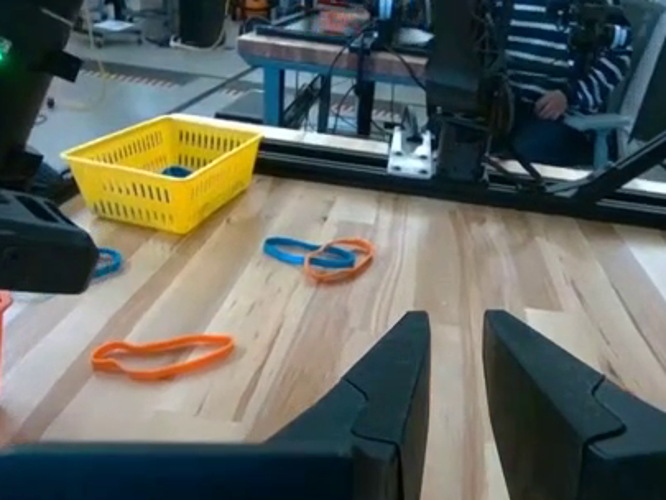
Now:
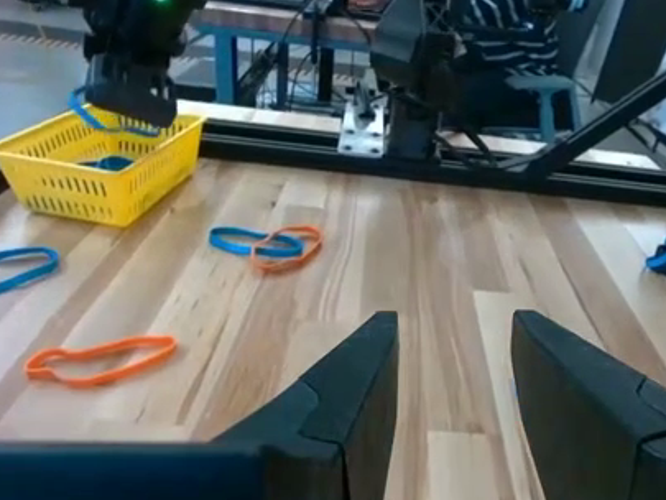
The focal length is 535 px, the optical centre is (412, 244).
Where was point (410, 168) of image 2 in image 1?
[458, 190]
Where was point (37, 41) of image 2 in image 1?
[95, 75]
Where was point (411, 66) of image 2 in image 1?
[460, 92]
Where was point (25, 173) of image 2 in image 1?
[95, 179]
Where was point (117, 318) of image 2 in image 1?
[177, 317]
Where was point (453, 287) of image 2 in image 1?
[504, 303]
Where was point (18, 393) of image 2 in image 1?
[84, 382]
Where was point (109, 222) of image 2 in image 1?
[169, 229]
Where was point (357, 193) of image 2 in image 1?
[407, 211]
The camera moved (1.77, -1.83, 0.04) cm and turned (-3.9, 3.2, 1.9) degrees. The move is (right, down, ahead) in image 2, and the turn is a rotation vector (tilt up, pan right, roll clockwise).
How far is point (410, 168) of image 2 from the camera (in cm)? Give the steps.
Match in image 1: (458, 190)
Lens distortion: small
With the camera's turn undone = (458, 190) rotated by (3.9, -3.2, -1.9) degrees = (426, 152)
Parallax in x = 426 - 410 = 16 px
Pixels from centre = 426 - 412 = 14 px
Depth = (focal length × move right - pixels from centre × move ahead) / parallax = (535 × 1.77 - 14 × 0.04) / 16 = (946.95 - 0.56) / 16 = 946.39 / 16 = 59.1 cm
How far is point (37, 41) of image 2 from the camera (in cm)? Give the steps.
Match in image 1: (95, 75)
Lens distortion: small
With the camera's turn undone = (95, 75) rotated by (3.9, -3.2, -1.9) degrees = (38, 39)
Parallax in y = 39 - 41 = -2 px, too small to triangulate
Depth by eye ≈ 397.5 cm
